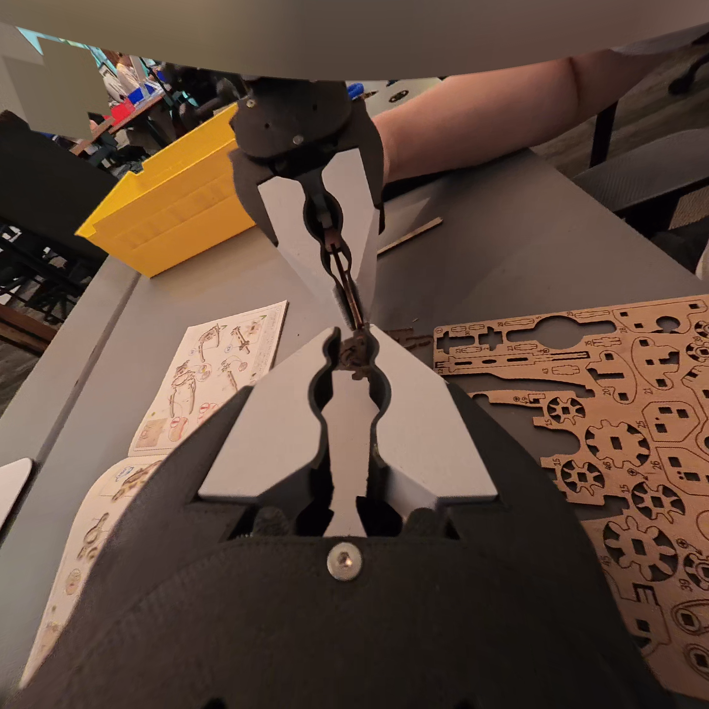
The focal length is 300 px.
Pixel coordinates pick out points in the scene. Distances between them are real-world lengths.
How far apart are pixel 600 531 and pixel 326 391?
133mm

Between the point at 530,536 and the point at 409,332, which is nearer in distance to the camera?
the point at 530,536

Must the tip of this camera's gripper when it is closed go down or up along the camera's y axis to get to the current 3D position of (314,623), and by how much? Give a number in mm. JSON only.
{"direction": "down", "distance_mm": 54}

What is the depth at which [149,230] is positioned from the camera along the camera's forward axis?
0.427 meters

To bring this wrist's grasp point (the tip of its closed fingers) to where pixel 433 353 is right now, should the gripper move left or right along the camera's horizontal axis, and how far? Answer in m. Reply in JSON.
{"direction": "right", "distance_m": 0.055}

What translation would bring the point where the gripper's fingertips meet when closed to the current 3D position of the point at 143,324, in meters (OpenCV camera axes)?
(-0.288, -0.026, 0.254)

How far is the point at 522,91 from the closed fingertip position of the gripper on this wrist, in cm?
28.0

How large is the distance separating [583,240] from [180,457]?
269mm

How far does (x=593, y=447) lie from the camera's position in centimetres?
14.5

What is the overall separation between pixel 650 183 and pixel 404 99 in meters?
0.374

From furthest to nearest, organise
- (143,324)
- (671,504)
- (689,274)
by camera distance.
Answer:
(143,324)
(689,274)
(671,504)

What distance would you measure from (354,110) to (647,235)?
0.460 meters

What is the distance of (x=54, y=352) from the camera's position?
1.561ft

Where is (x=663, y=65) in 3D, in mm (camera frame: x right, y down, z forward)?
(1461, -1366, 1406)

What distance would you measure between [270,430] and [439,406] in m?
0.048

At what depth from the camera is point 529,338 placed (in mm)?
188

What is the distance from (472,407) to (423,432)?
0.019 m

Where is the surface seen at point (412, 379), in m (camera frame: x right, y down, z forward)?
(0.019, 0.008, 0.097)

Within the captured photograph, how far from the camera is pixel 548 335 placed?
0.605ft

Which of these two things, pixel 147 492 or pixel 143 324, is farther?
pixel 143 324

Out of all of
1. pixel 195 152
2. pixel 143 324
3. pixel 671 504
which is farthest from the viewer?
pixel 195 152

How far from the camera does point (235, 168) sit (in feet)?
0.590

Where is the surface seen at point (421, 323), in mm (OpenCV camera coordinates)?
(51, -24, 227)

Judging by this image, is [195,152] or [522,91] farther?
[195,152]

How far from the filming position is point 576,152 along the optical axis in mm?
1280

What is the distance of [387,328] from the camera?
0.237 meters

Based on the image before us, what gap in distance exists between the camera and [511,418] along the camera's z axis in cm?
16.7
